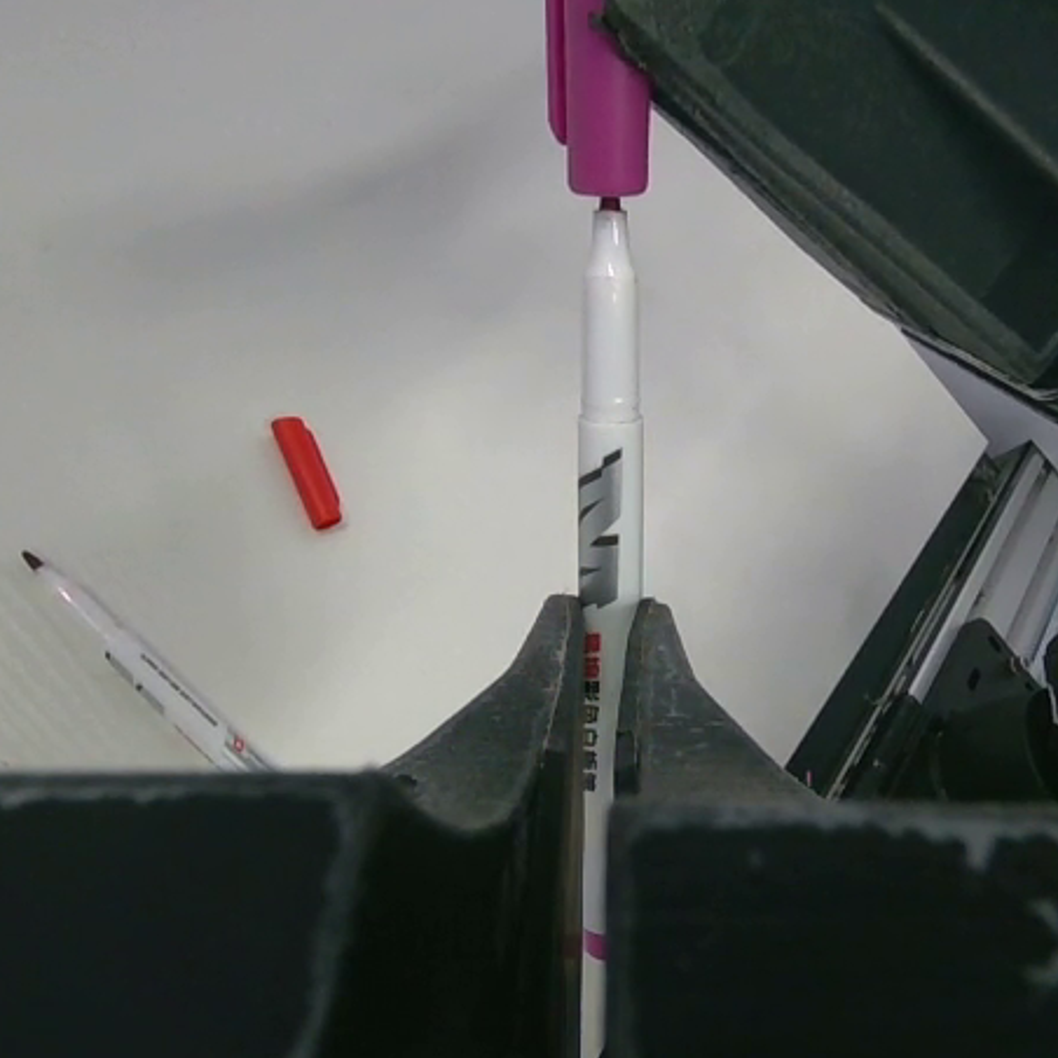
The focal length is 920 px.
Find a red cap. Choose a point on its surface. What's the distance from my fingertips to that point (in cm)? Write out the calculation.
Where the fingertips would meet: at (662, 632), depth ≈ 14.9 cm
Red cap: at (296, 441), depth ≈ 32.8 cm
Ahead = object depth − fingertip depth = 32.8 − 14.9 = 17.9 cm
Right of the fingertips ≈ -13.0 cm
Down from the fingertips ≈ -4.6 cm
Distance = √(ahead² + right² + down²) = √(17.9² + (-13.0)² + (-4.6)²) = 22.6 cm
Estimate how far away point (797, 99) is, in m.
0.12
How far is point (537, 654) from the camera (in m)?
0.12
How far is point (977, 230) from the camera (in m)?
0.13
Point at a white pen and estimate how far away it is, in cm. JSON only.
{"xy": [134, 661], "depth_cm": 27.6}
